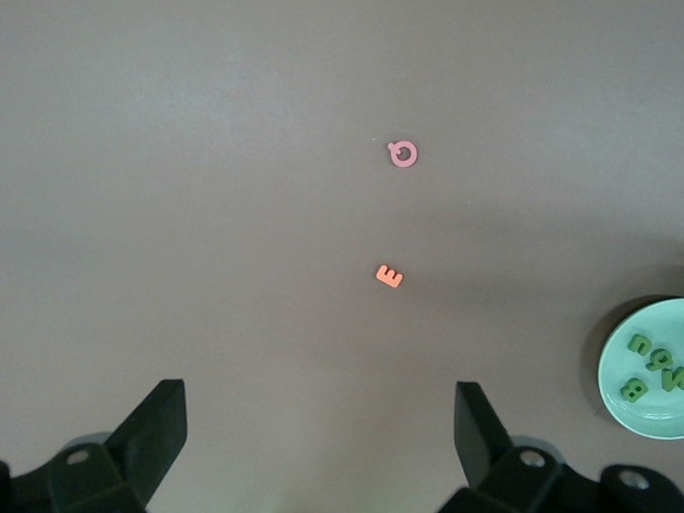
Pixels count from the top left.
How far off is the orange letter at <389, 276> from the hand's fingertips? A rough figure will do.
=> Distance is 445 mm.
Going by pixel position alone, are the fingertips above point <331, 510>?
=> Yes.
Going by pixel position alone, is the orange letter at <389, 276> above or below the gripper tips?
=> In the photo, the orange letter at <389, 276> is above the gripper tips.
